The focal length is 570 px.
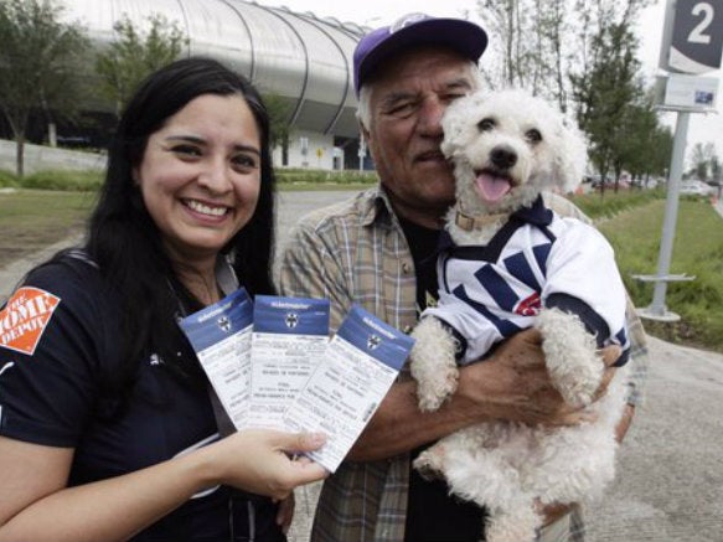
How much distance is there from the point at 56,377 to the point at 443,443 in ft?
3.90

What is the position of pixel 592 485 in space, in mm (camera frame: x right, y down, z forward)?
(738, 688, 1858)

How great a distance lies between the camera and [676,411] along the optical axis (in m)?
4.49

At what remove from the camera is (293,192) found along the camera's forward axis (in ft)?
82.4

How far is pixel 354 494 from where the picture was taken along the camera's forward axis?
181 centimetres

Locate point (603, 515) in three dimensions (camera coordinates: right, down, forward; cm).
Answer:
(130, 132, 314)

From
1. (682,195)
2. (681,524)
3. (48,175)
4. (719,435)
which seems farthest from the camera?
(682,195)

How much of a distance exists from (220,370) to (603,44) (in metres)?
16.4

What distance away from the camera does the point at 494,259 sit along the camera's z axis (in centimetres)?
182

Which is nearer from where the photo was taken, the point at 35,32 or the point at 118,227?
the point at 118,227

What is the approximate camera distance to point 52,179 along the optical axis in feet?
78.2

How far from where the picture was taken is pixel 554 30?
49.3 ft

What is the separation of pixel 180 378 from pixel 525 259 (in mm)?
1087

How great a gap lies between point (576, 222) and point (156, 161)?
1.31 m

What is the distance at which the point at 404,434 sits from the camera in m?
1.72

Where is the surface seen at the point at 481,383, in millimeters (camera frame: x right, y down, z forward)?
(373, 352, 1788)

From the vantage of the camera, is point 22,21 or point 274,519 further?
point 22,21

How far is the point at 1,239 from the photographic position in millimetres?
10323

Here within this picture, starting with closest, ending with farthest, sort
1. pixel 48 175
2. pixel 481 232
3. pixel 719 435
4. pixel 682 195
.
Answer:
1. pixel 481 232
2. pixel 719 435
3. pixel 48 175
4. pixel 682 195

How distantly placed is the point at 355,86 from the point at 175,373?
124 cm

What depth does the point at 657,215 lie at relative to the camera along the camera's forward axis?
880 inches

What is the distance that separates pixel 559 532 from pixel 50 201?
19.6 metres

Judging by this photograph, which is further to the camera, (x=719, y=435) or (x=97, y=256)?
(x=719, y=435)
